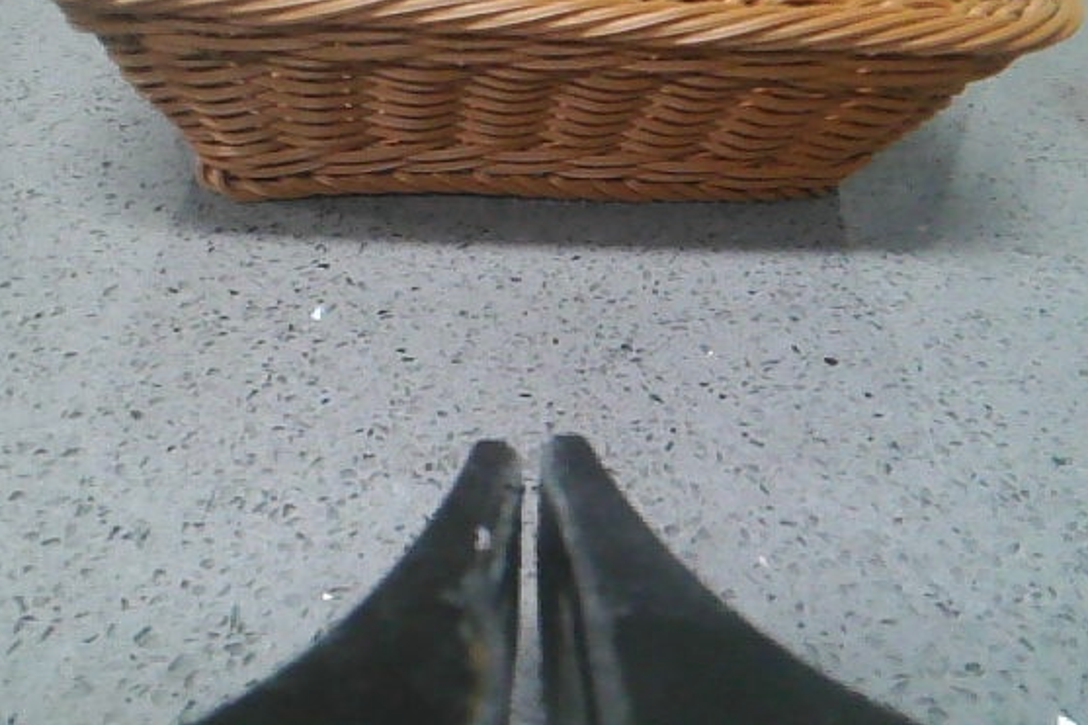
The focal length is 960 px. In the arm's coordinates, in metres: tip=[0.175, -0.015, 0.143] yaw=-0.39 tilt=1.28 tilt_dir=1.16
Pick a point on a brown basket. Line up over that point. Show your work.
Brown basket: at (547, 36)
Where the gripper would land: (497, 720)
Offset right in the image: about 0.002 m
Offset up in the image: about 0.113 m
Image right, in the arm's axes = (cos(yaw), sin(yaw)) = (cos(-0.39), sin(-0.39)) = (0.925, -0.380)
Image up, in the arm's axes = (-sin(yaw), cos(yaw)) = (0.380, 0.925)
Move = offset right * image right + offset up * image up = 0.002 * (0.925, -0.380) + 0.113 * (0.380, 0.925) = (0.045, 0.104) m
New position = tip + move = (0.175, -0.015) + (0.045, 0.104) = (0.220, 0.089) m
Length of the move = sqrt(0.045^2 + 0.104^2) = 0.113 m
Lined up before the move (within 0.02 m)? 0.113 >= 0.02, so no
